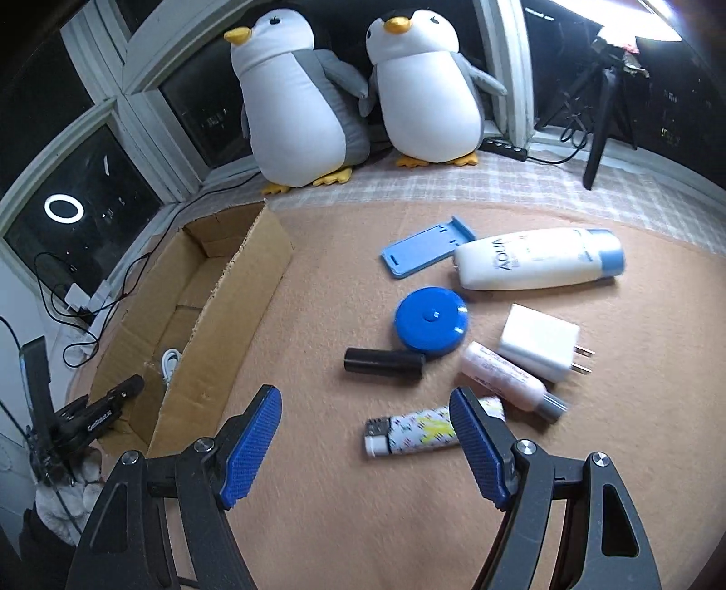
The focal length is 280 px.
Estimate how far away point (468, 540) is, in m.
0.110
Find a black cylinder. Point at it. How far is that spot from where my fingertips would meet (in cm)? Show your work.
Where the fingertips would meet: at (366, 392), depth: about 12.9 cm
Black cylinder: at (384, 363), depth: about 17.2 cm
Forward = object depth - fingertip depth = 17.2 - 12.9 = 4.3 cm
Right of the fingertips: about 1.1 cm
Down from the fingertips: about -0.7 cm
Total distance = sqrt(forward^2 + right^2 + down^2) = sqrt(4.3^2 + 1.1^2 + (-0.7)^2) = 4.5 cm
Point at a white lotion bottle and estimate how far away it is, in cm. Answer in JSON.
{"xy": [536, 263], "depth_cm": 16.5}
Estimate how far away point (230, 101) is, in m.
0.384
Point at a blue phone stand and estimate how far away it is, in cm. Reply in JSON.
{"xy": [424, 248], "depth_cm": 22.6}
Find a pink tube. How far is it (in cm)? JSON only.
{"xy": [504, 379], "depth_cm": 13.9}
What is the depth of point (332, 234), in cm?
27.9
